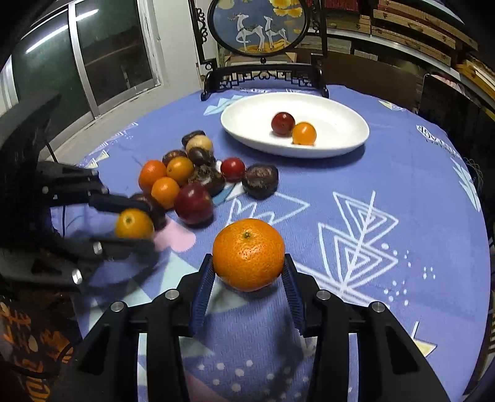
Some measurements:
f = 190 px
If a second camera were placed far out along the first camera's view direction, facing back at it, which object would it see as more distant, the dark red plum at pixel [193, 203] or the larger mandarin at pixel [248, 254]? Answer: The larger mandarin
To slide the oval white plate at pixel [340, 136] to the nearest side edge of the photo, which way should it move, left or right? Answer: Right
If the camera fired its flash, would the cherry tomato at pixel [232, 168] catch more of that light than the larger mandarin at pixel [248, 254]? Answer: No
